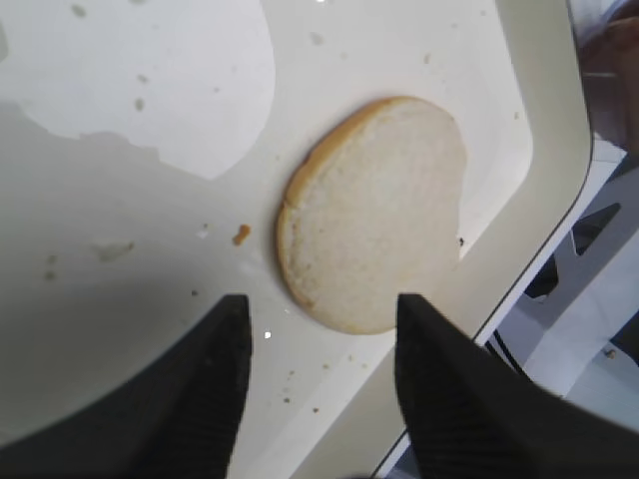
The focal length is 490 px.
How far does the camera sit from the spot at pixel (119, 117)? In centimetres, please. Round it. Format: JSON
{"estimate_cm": 12}
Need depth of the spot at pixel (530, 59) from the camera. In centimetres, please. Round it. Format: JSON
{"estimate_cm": 21}
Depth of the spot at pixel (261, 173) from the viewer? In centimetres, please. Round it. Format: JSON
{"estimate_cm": 15}
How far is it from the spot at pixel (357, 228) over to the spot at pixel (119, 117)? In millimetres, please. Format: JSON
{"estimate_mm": 84}
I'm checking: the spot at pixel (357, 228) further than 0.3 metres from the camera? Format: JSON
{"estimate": false}
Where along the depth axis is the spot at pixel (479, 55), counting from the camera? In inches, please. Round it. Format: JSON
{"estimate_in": 8}
